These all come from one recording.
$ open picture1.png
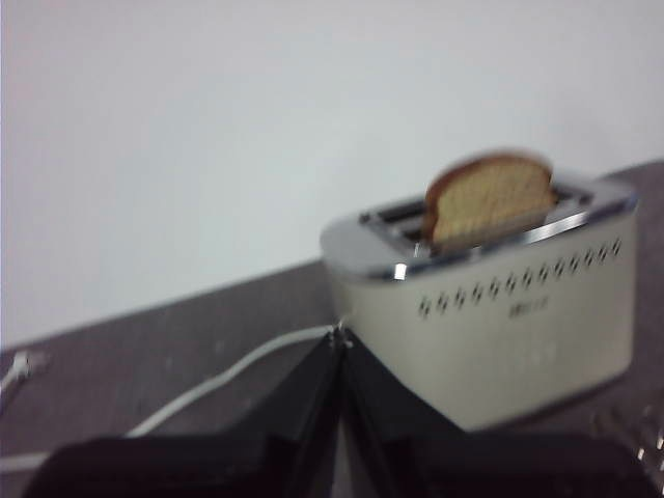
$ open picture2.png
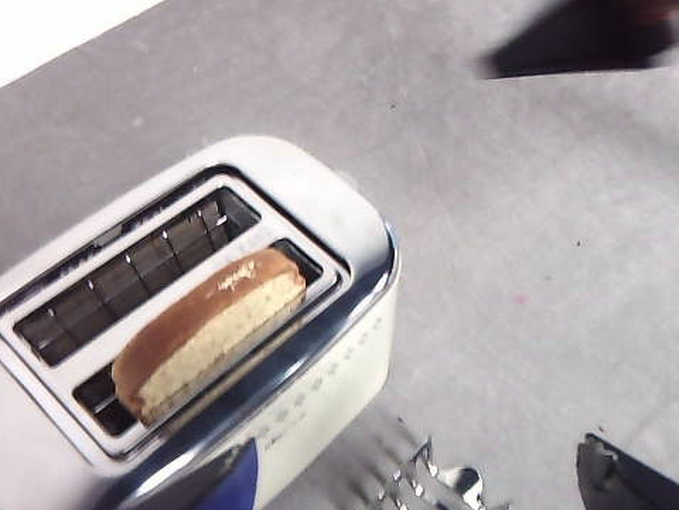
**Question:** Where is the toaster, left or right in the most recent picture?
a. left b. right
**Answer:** a

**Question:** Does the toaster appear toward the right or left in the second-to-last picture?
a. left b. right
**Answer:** b

